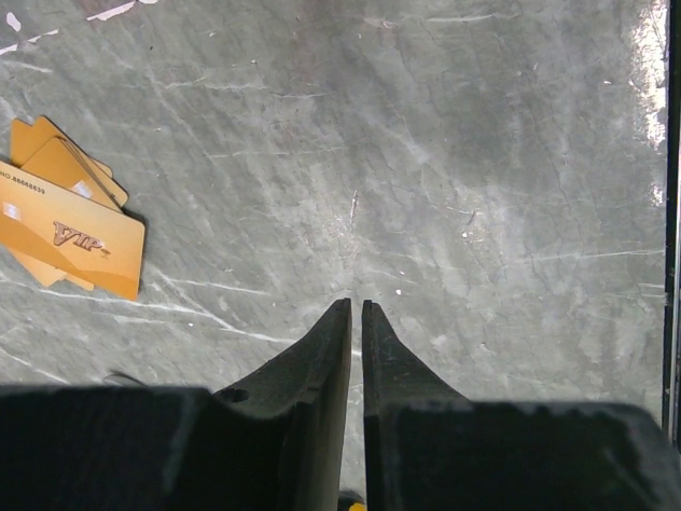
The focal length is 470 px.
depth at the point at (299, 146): 8.1 inches
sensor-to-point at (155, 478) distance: 1.2 inches
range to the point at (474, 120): 7.1 inches
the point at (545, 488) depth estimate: 1.1 inches
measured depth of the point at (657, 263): 7.4 inches
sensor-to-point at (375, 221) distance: 8.4 inches
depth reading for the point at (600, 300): 8.0 inches
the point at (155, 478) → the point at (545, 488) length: 1.0 inches
